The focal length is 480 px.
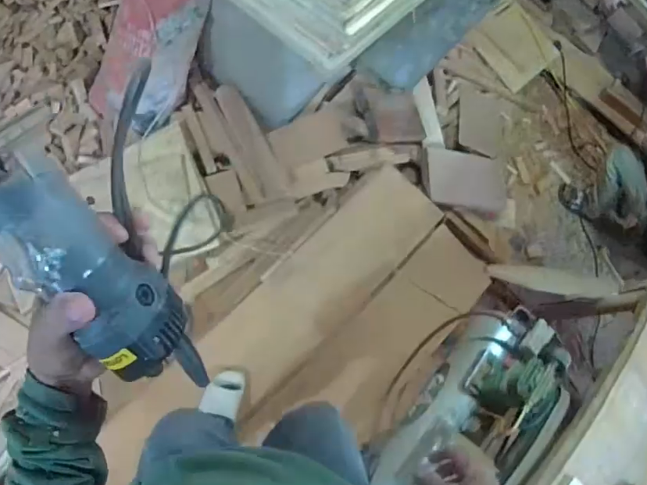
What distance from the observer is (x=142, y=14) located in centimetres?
113.7

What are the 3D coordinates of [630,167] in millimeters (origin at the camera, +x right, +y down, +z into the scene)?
(1175, -269, 1537)

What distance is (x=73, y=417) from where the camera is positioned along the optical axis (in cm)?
33.0

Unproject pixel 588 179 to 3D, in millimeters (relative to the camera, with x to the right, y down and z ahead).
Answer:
(1186, -268, 1895)

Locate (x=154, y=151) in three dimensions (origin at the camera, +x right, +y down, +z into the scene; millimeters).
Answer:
(-543, -297, 1473)

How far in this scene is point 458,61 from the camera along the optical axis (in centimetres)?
177.9

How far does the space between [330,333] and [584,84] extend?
164.8 cm

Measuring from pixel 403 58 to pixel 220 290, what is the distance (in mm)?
882

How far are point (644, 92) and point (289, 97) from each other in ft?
6.162

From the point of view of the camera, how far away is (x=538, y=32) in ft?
6.245

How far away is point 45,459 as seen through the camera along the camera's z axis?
1.012 ft

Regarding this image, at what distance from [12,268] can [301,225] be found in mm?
1279

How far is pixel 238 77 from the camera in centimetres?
148.6

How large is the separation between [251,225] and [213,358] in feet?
1.427

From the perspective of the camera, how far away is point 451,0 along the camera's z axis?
38.33 inches

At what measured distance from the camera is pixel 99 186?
50.94 inches

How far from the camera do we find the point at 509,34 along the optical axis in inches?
73.65
